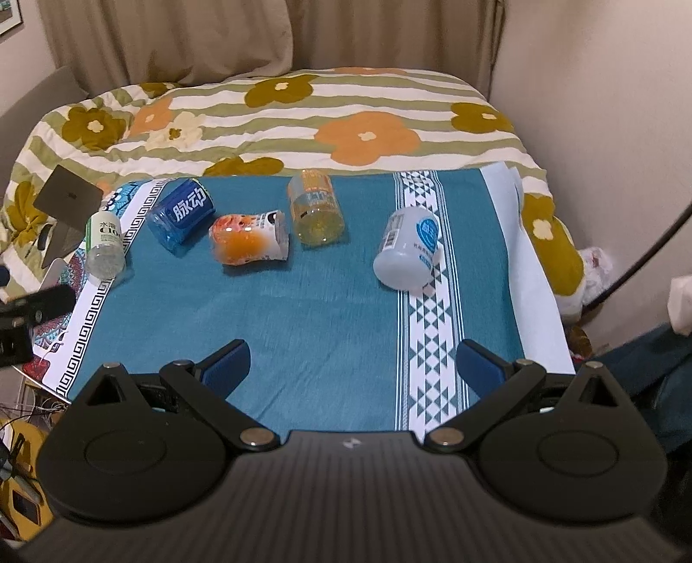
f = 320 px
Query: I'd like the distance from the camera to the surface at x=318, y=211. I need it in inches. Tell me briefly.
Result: Maybe 13.6 inches.
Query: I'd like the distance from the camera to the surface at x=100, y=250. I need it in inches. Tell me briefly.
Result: Maybe 13.0 inches.
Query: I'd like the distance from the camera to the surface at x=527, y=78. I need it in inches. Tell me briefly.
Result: Maybe 34.8 inches.
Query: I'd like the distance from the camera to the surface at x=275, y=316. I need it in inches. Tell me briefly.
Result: Maybe 13.2 inches.
